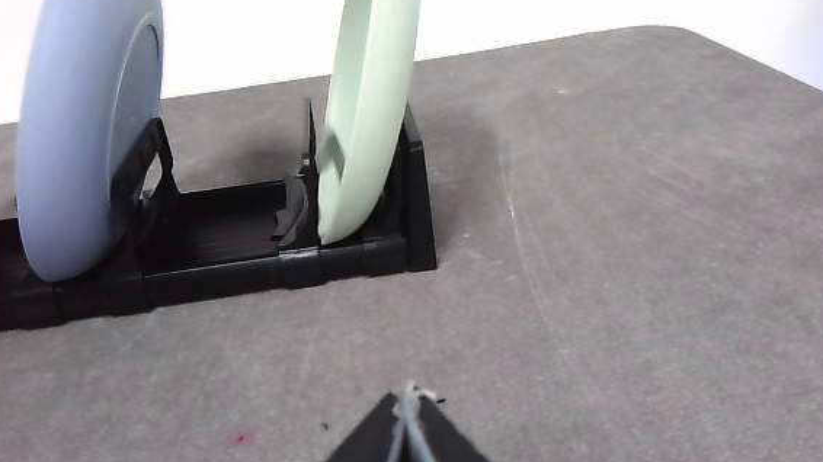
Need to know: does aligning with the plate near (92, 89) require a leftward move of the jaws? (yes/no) yes
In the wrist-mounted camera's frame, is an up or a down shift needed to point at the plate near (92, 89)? up
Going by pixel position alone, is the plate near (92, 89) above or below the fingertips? above
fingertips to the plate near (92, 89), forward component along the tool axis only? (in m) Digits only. 0.194
